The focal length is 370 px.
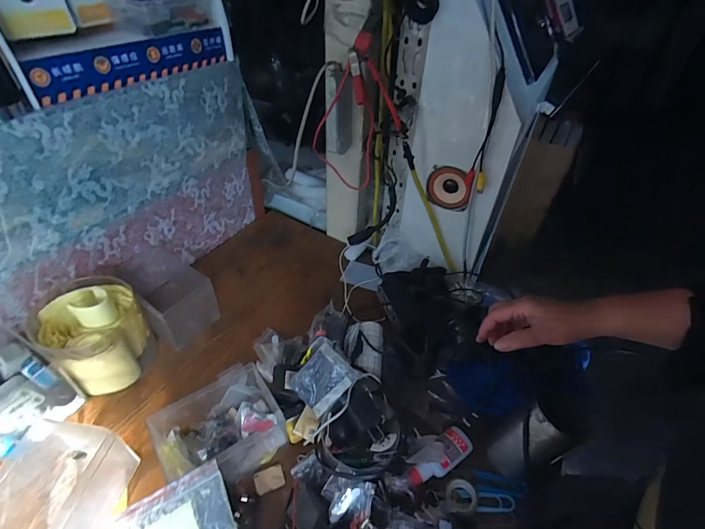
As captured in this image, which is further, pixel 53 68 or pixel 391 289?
pixel 391 289

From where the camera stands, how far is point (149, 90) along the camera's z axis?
54.1 centimetres

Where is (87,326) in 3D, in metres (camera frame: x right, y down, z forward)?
(-0.365, 0.085, 0.505)

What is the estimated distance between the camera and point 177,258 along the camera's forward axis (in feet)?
2.279

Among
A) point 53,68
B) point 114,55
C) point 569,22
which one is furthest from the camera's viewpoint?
point 569,22

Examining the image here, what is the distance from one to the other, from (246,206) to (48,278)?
1.249 feet

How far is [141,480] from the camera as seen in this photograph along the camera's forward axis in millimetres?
459

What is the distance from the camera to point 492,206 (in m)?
0.598

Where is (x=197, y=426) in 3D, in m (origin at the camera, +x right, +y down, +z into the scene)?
(-0.196, 0.205, 0.464)

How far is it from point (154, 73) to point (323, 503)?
0.629 meters

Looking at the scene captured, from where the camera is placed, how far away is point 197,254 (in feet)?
2.405

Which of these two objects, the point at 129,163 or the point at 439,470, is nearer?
the point at 439,470

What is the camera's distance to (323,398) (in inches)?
19.21

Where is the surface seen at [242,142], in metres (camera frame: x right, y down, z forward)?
(-0.218, -0.241, 0.725)

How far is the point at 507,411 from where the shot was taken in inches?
18.83

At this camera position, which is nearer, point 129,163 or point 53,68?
point 53,68

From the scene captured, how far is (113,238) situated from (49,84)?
0.220 metres

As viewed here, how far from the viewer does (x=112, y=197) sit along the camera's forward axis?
55.2 centimetres

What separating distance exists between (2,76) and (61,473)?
1.554 ft

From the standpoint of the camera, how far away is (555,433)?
15.55 inches

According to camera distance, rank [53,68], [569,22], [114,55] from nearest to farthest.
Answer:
1. [53,68]
2. [114,55]
3. [569,22]

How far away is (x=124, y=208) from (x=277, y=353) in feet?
1.083

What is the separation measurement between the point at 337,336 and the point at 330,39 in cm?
46.2
